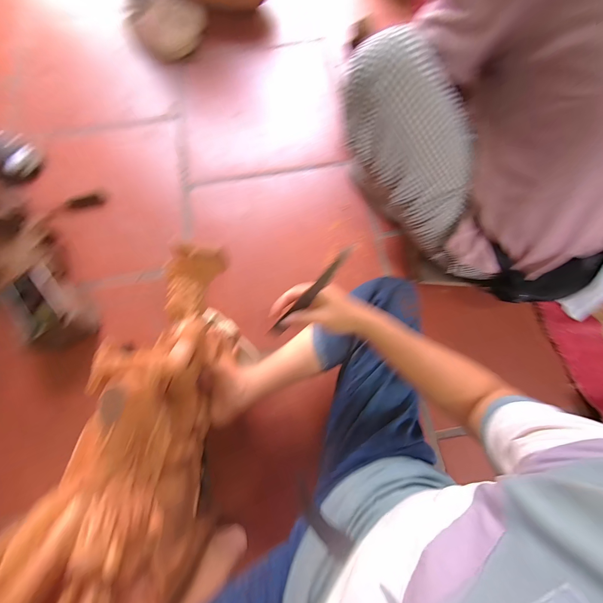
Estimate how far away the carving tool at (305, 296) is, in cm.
36.7
